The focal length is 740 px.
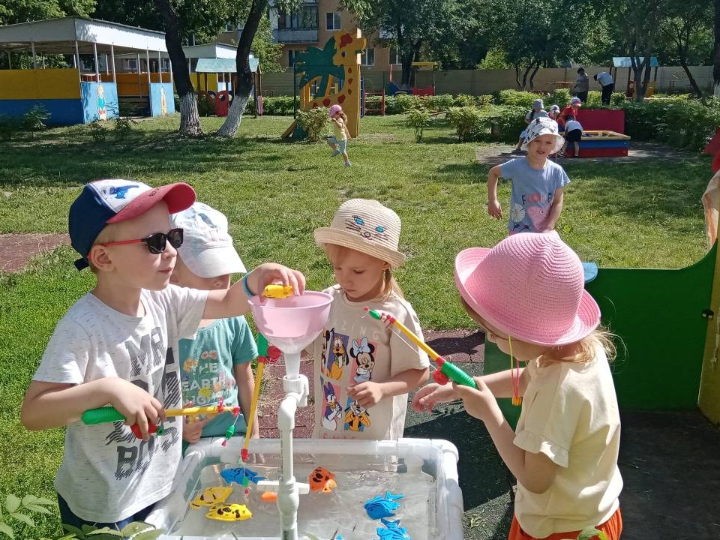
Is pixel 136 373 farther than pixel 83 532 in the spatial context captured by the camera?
Yes

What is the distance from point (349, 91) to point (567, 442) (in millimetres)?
18873

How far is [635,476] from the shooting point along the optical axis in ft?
12.1

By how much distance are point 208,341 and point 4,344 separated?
3114 mm

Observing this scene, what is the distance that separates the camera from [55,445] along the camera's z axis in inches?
149

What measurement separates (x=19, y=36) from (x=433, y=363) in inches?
975

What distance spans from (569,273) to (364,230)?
32.4 inches

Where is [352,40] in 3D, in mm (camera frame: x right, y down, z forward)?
(-213, -6004, 19505)

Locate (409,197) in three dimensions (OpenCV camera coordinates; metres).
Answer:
(0.72, -1.07, 11.03)

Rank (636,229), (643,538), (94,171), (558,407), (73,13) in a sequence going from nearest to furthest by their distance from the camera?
(558,407) < (643,538) < (636,229) < (94,171) < (73,13)

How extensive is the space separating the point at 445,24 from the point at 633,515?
50.9 m

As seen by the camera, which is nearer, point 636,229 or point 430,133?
point 636,229

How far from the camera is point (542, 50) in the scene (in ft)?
166

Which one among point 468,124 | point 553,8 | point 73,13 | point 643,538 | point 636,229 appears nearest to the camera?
point 643,538

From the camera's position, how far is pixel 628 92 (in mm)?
38250

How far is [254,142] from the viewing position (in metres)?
19.1

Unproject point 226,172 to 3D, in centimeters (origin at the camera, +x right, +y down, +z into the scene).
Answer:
(-249, -182, 1368)

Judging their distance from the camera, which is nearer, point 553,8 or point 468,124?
point 468,124

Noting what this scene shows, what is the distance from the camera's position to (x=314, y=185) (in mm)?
12126

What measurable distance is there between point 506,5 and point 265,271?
180 feet

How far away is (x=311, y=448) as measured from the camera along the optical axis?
2179 millimetres

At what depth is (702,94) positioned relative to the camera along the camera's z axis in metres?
32.8

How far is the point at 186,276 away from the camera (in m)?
2.78
